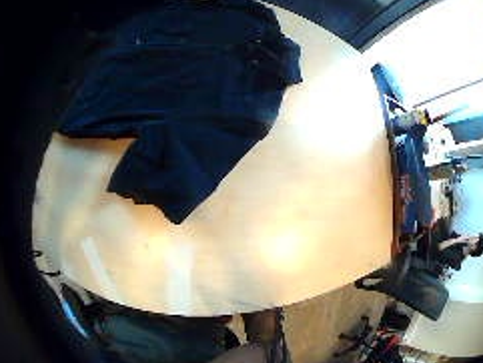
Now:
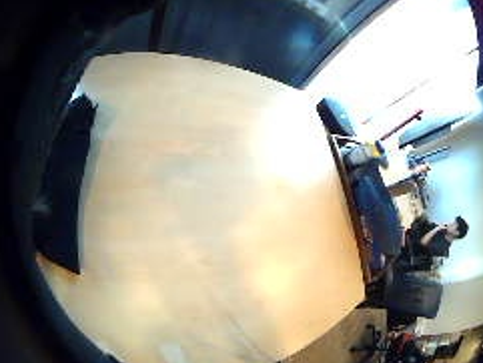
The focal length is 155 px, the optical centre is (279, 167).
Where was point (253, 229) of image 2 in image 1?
[305, 138]
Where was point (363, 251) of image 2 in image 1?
[397, 211]
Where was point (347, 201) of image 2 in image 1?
[390, 156]
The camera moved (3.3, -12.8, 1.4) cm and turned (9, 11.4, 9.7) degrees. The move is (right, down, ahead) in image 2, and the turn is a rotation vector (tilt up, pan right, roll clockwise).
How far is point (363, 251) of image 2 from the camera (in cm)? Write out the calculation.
Match in image 1: (397, 211)
Lens distortion: too large to triangulate
Depth by eye: about 41.0 cm
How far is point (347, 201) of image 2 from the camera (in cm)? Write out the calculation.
Match in image 1: (390, 156)
Lens distortion: too large to triangulate
Depth by eye: about 48.5 cm
